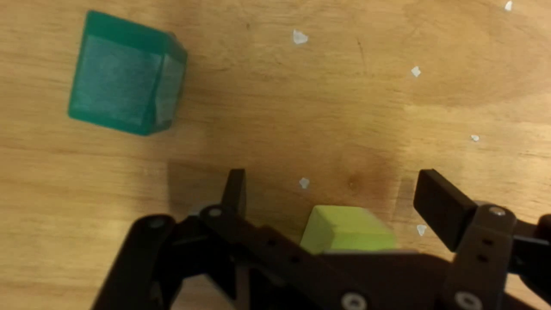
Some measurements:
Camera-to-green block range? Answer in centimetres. Looking through the camera, the green block is about 11.4 centimetres away.
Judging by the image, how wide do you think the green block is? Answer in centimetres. A gripper closing on the green block needs an opening of about 4.3 centimetres.
